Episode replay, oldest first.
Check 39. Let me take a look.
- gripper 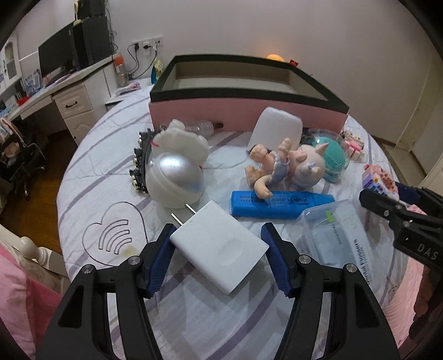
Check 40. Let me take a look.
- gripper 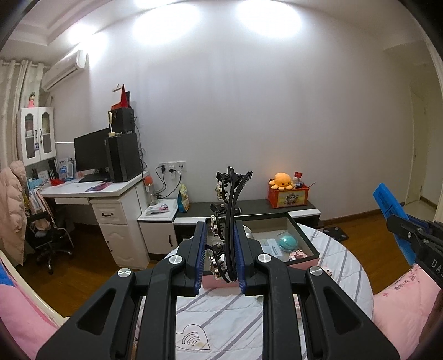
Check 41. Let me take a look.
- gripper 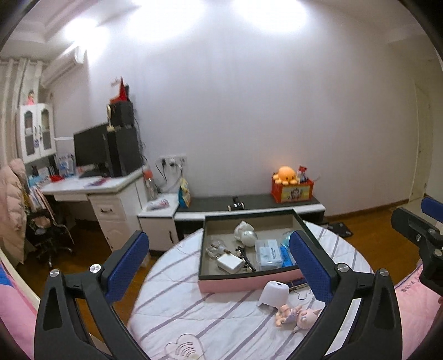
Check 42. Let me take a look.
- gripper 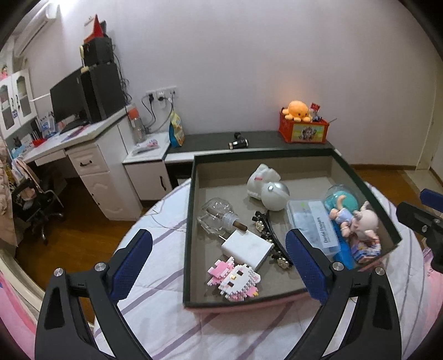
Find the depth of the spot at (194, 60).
36.4 inches.
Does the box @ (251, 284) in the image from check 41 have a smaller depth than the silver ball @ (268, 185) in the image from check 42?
No.
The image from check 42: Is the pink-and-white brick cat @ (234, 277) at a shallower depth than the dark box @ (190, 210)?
Yes.
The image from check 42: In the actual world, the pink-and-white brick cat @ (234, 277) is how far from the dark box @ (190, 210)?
3.8 inches.
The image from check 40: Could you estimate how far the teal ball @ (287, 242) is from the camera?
17.1 inches.
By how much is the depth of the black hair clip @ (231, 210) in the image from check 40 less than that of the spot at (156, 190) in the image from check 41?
52.6 inches.
